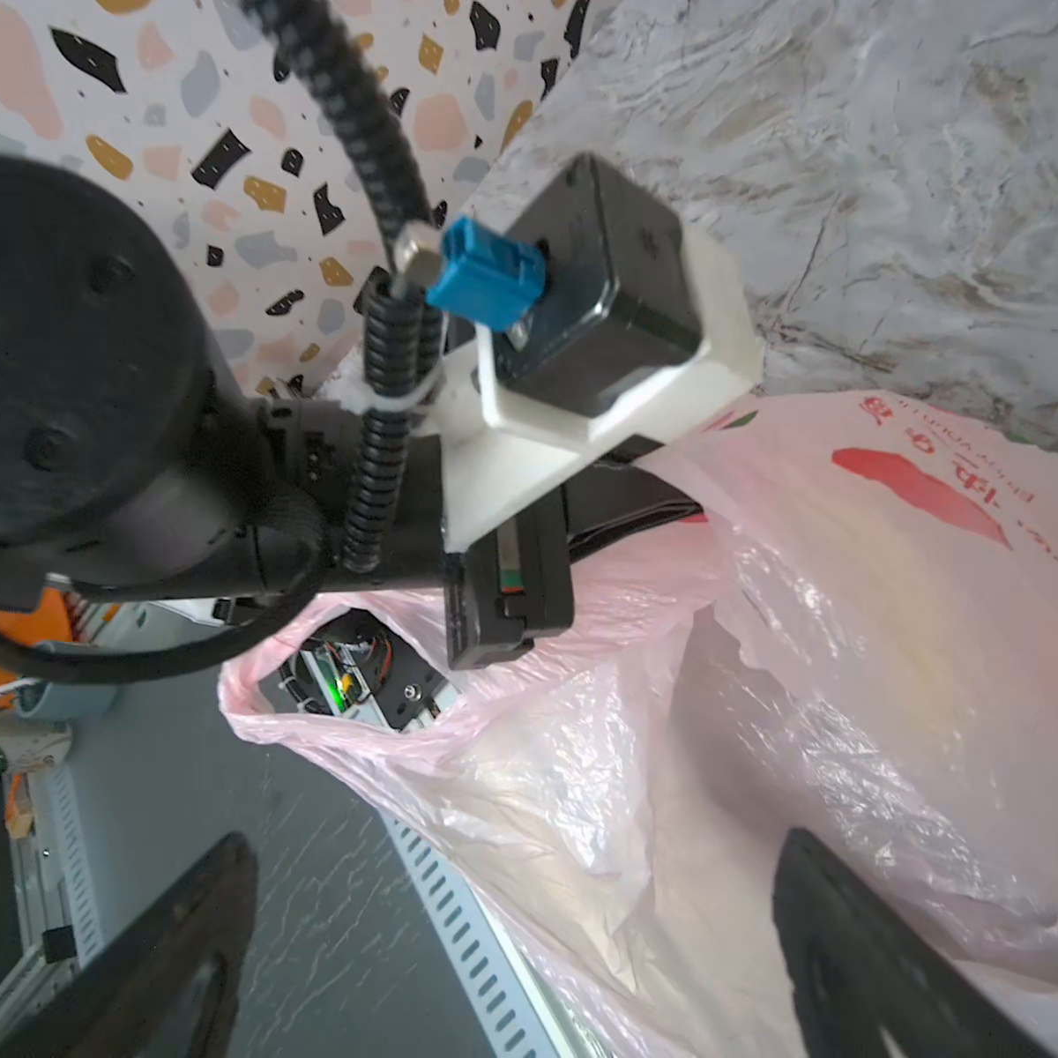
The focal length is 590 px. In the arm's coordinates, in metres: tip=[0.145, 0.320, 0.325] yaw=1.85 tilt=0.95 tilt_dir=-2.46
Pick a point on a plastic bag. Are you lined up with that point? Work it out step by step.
Plastic bag: at (920, 663)
Going straight down, the gripper lands at: (772, 806)
Gap right in the image ≈ 0.068 m
Gap up in the image ≈ 0.039 m
Image right, in the arm's axes = (cos(yaw), sin(yaw)) = (cos(1.85), sin(1.85)) = (-0.276, 0.961)
Image up, in the arm's axes = (-sin(yaw), cos(yaw)) = (-0.961, -0.276)
Move = gap right · image right + gap up · image up = 0.068 · (-0.276, 0.961) + 0.039 · (-0.961, -0.276) = (-0.056, 0.055) m
New position = tip + move = (0.145, 0.320) + (-0.056, 0.055) = (0.089, 0.375) m
Distance to move = √((-0.056)² + 0.055²) = 0.078 m
Lined up (within 0.02 m)? 0.078 ≥ 0.02, so no
